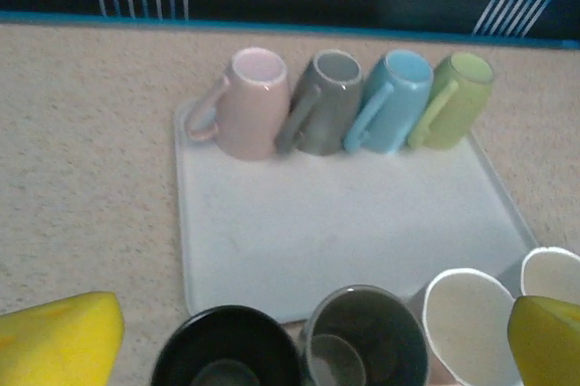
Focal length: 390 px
Relative to the gripper's fingertips, the dark grey mug at (367, 354) is positioned 44 millimetres right, 207 millimetres down and 151 millimetres forward.
For the tool tip to get to the black mug at (226, 374), move it 68 millimetres left, 209 millimetres down and 133 millimetres forward.
For the fingers to line up with the pale mug at (474, 329), the hand should shift 123 millimetres right.
From the wrist cam's viewpoint, getting the tool on the pale mug at (474, 329) means going down.
